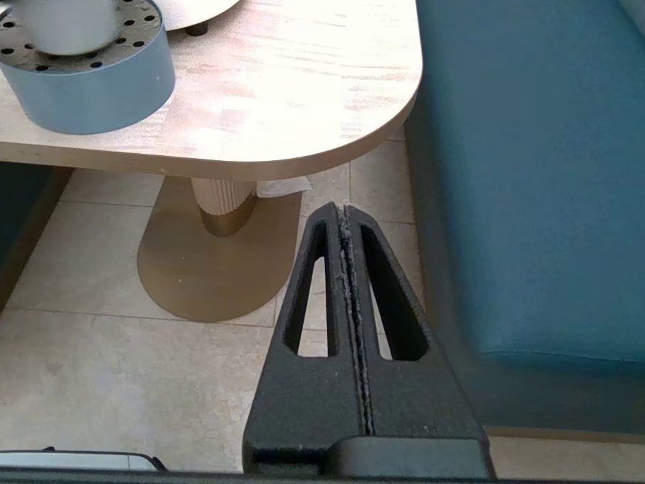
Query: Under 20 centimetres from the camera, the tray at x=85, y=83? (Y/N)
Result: N
